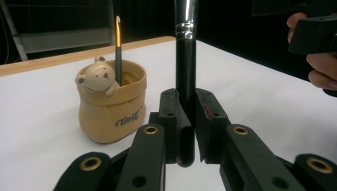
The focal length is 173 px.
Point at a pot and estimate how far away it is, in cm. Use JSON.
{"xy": [111, 115], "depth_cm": 18.6}
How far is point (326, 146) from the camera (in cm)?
25.2
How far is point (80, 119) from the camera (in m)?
0.20
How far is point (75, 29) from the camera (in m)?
1.54
